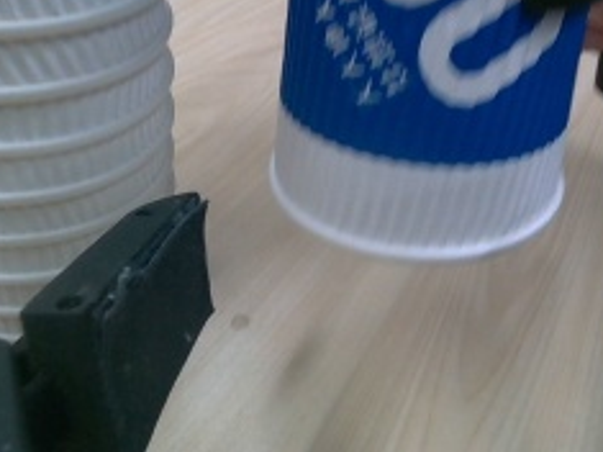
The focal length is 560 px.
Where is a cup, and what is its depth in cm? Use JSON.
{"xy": [429, 73], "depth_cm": 10.1}
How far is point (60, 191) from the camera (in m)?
0.136
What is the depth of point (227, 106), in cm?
28.6
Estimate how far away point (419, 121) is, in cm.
10.5
